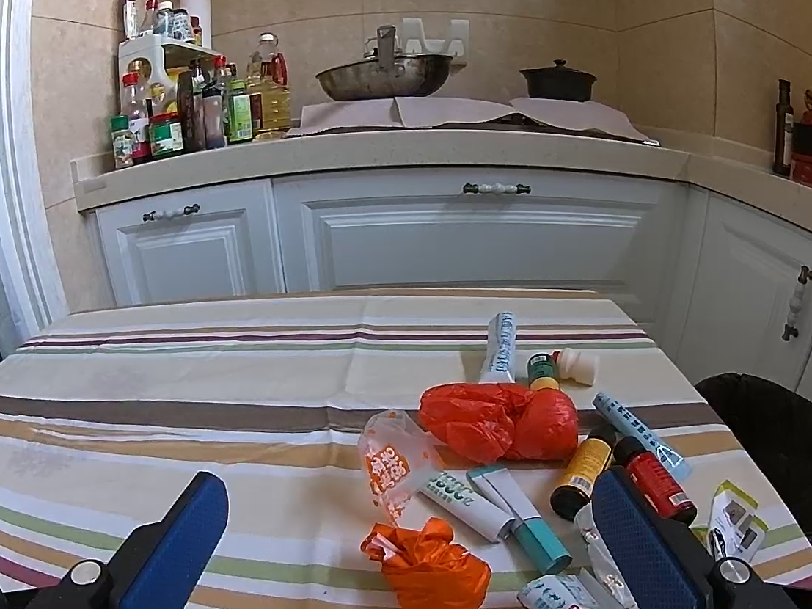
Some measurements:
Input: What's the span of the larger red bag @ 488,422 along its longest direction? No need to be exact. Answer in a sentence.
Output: The estimated length of the larger red bag @ 488,422 is 0.10 m.
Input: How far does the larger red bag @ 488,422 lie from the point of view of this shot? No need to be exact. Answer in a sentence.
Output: Along the camera's viewing axis, the larger red bag @ 488,422 is 0.27 m out.
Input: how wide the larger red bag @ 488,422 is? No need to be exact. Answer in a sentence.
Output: The larger red bag @ 488,422 measures 0.05 m across.
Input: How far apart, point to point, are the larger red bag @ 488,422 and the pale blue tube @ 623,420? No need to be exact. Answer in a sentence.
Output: The distance of the larger red bag @ 488,422 from the pale blue tube @ 623,420 is about 0.10 m.
